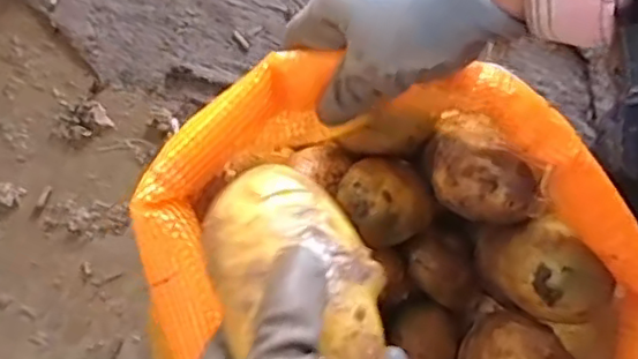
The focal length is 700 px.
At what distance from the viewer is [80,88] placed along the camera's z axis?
2.164 ft

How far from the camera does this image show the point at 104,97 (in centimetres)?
65.8

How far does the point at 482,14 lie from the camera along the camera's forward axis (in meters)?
0.344

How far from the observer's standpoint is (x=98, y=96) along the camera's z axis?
0.658 meters

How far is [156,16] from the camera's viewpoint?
0.683m

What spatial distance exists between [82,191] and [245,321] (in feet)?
1.263

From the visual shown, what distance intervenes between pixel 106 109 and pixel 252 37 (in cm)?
15.7

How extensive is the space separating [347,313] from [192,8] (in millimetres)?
471

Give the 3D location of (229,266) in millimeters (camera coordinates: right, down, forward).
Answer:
(-41, 39, 319)

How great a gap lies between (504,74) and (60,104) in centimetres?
43.2

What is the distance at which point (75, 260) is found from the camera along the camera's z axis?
616 mm

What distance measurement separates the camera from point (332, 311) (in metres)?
0.294

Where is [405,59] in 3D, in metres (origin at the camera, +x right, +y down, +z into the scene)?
(0.045, -0.064, 0.372)

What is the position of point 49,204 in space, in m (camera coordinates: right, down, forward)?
(-0.246, 0.023, 0.627)

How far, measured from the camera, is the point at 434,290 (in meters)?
0.529

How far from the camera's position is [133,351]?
1.971ft

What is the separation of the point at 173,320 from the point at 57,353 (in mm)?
255
